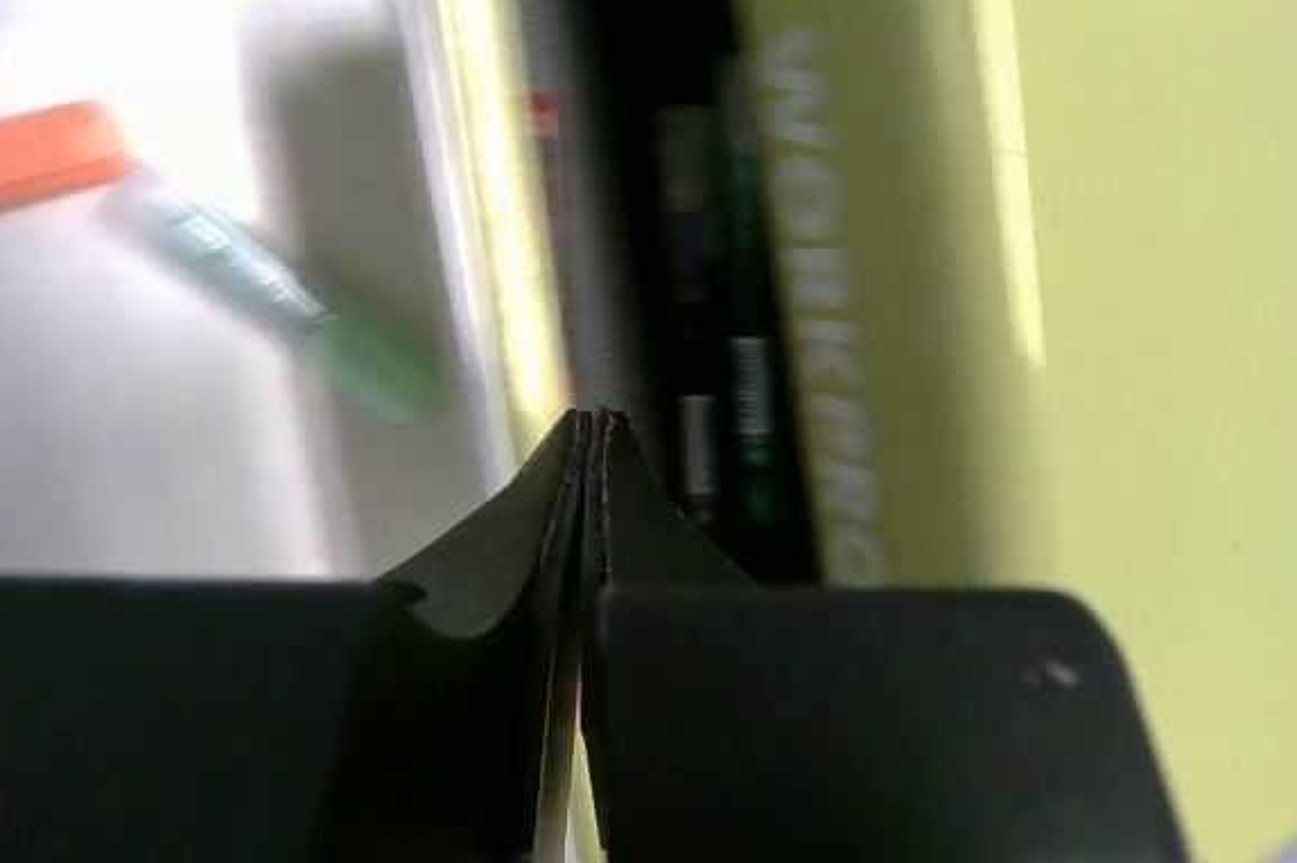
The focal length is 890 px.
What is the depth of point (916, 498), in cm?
18.4
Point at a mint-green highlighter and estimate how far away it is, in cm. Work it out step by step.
Location: (371, 360)
Endpoints: (121, 183), (437, 406)
Size in pixels = √((437 − 121)² + (406 − 183)²) = 387 px
True size ≈ 12.4 cm
Distance from the camera = focal length × true size / size in pixels = 890 × 12.4 / 387 = 28.5 cm
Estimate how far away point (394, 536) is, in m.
0.32
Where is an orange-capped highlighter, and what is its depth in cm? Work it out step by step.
Location: (35, 157)
Endpoints: (21, 117), (43, 200)
Size in pixels = √((43 − 21)² + (200 − 117)²) = 86 px
True size ≈ 2.4 cm
Distance from the camera = focal length × true size / size in pixels = 890 × 2.4 / 86 = 24.8 cm
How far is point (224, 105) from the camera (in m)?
0.28
